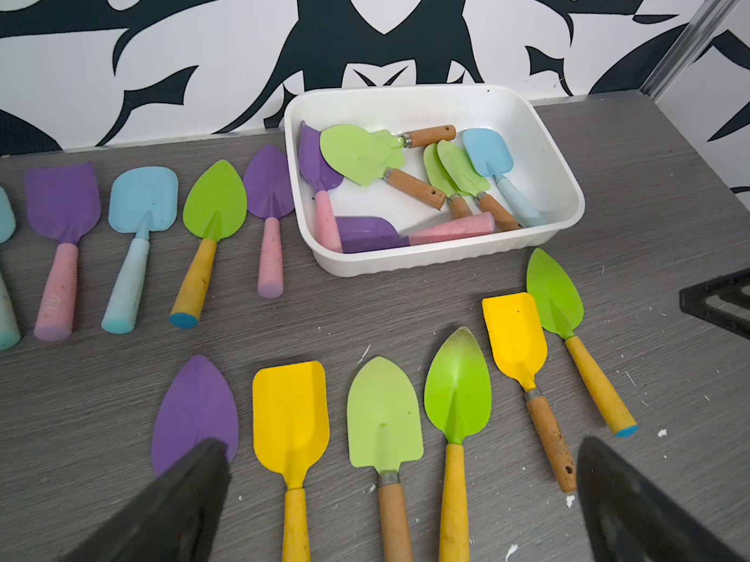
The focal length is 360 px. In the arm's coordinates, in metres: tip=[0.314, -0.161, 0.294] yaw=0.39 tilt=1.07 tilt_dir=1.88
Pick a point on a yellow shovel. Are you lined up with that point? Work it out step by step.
Yellow shovel: at (291, 415)
Spot straight below the gripper: (350, 501)
Error right in the picture ~ -0.059 m
Error up in the picture ~ 0.062 m
Picture right, in the arm's axes = (cos(yaw), sin(yaw)) = (cos(0.39), sin(0.39)) = (0.925, 0.380)
Picture up, in the arm's axes = (-sin(yaw), cos(yaw)) = (-0.380, 0.925)
Move = error right * picture right + error up * picture up = -0.059 * (0.925, 0.380) + 0.062 * (-0.380, 0.925) = (-0.078, 0.035) m
Goal = tip + move = (0.314, -0.161) + (-0.078, 0.035) = (0.236, -0.126) m
Distance to move = sqrt((-0.078)**2 + 0.035**2) = 0.085 m
Lined up (within 0.02 m)? 0.085 >= 0.02, so no
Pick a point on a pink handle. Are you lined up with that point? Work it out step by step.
Pink handle: at (55, 321)
Spot straight below the gripper: (350, 501)
Error right in the picture ~ -0.280 m
Error up in the picture ~ 0.130 m
Picture right, in the arm's axes = (cos(yaw), sin(yaw)) = (cos(0.39), sin(0.39)) = (0.925, 0.380)
Picture up, in the arm's axes = (-sin(yaw), cos(yaw)) = (-0.380, 0.925)
Move = error right * picture right + error up * picture up = -0.280 * (0.925, 0.380) + 0.130 * (-0.380, 0.925) = (-0.308, 0.014) m
Goal = tip + move = (0.314, -0.161) + (-0.308, 0.014) = (0.006, -0.147) m
Distance to move = sqrt((-0.308)**2 + 0.014**2) = 0.308 m
Lined up (within 0.02 m)? 0.308 >= 0.02, so no
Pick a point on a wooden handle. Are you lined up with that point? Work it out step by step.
Wooden handle: at (560, 459)
Spot straight below the gripper: (350, 501)
Error right in the picture ~ 0.194 m
Error up in the picture ~ 0.030 m
Picture right, in the arm's axes = (cos(yaw), sin(yaw)) = (cos(0.39), sin(0.39)) = (0.925, 0.380)
Picture up, in the arm's axes = (-sin(yaw), cos(yaw)) = (-0.380, 0.925)
Move = error right * picture right + error up * picture up = 0.194 * (0.925, 0.380) + 0.030 * (-0.380, 0.925) = (0.168, 0.101) m
Goal = tip + move = (0.314, -0.161) + (0.168, 0.101) = (0.482, -0.060) m
Distance to move = sqrt(0.168**2 + 0.101**2) = 0.196 m
Lined up (within 0.02 m)? 0.196 >= 0.02, so no
